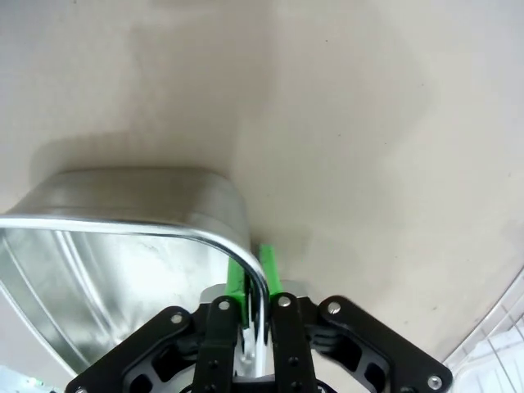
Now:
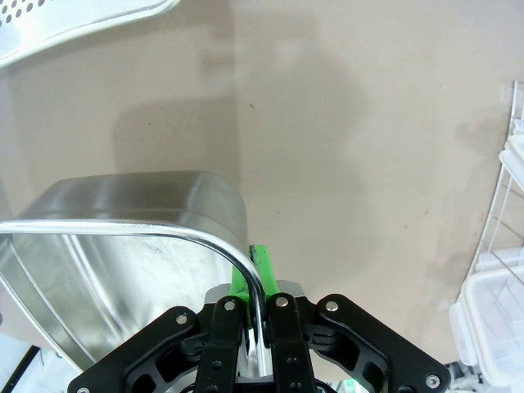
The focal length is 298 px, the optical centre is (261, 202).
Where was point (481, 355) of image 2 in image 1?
out of view
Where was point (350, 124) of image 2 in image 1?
[378, 219]
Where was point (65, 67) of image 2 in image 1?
out of view
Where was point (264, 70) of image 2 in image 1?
[252, 121]
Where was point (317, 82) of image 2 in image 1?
[343, 152]
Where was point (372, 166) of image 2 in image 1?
[389, 268]
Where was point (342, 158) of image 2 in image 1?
[352, 260]
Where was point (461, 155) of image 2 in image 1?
[497, 251]
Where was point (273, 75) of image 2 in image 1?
[267, 132]
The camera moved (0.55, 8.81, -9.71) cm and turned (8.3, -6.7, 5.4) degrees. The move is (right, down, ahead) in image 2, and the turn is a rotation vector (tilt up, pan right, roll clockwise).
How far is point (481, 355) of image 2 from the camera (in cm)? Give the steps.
Match in image 1: out of view, so can't triangulate
Estimated depth ≈ 19.7 cm
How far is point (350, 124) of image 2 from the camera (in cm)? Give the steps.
Match in image 1: (378, 219)
Lens distortion: too large to triangulate
Estimated depth ≈ 23.6 cm
